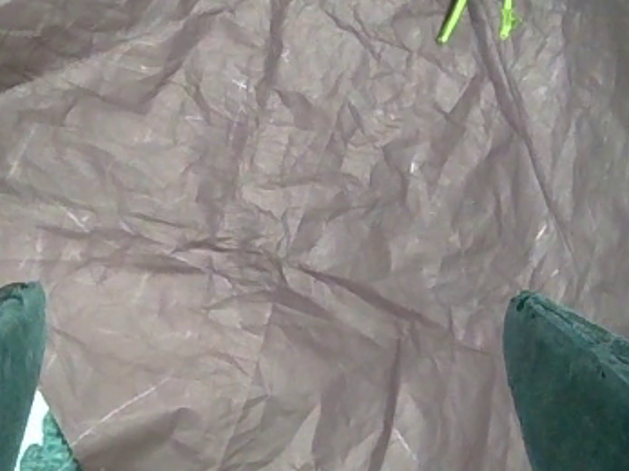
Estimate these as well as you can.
<question>Check whether the distance from the camera to point (276, 413) is below 21 centimeters.
A. No B. Yes</question>
<answer>A.</answer>
<question>How much farther from the camera is point (448, 305) than point (178, 147)?
A. 6.6 centimeters B. 4.3 centimeters</question>
<answer>A.</answer>
<question>Which object has the greater depth, point (619, 192) or point (430, 98)?
A. point (619, 192) B. point (430, 98)</question>
<answer>A.</answer>
<question>What's the z-distance of point (309, 4) from the camera?
A. 34.8 centimeters B. 19.8 centimeters</question>
<answer>A.</answer>
<question>What is the distance between the camera and point (343, 236)?
A. 67.3 centimeters B. 124.9 centimeters C. 19.6 centimeters D. 36.3 centimeters</question>
<answer>D.</answer>
